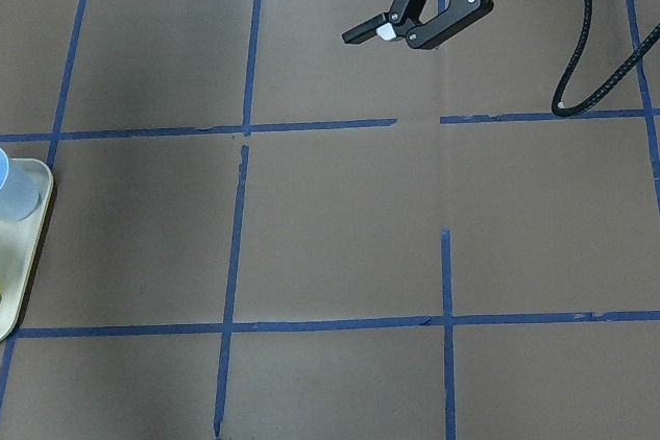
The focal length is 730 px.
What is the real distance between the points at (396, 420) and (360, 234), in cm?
20.4
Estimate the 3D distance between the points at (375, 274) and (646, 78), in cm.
40.6
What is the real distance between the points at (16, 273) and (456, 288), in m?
0.500
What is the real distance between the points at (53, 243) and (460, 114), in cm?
49.8
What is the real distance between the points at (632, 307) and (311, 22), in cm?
52.6
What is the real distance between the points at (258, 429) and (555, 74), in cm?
52.4
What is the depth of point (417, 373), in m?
0.766
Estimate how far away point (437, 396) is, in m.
0.755
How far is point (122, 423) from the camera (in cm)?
76.2
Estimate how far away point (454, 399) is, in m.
0.748
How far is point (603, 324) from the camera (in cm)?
77.4
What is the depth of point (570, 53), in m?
0.913
